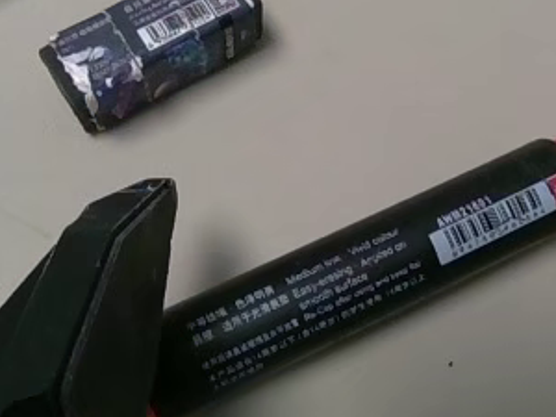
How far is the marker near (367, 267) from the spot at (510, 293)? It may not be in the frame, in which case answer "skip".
0.031 metres

